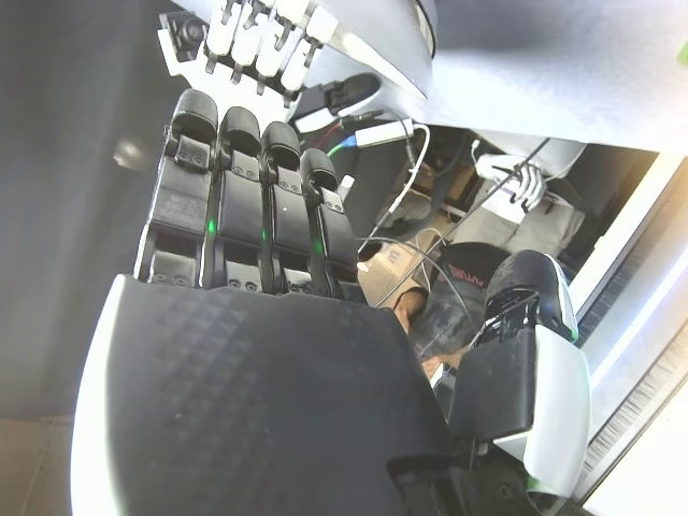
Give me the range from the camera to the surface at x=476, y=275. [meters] 1.401 meters
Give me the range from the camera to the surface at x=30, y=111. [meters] 0.606 meters
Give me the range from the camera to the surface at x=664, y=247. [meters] 0.410 meters
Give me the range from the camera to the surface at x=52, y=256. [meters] 0.716 meters
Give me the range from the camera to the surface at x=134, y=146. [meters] 0.710 meters
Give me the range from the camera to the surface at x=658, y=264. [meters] 0.410 meters
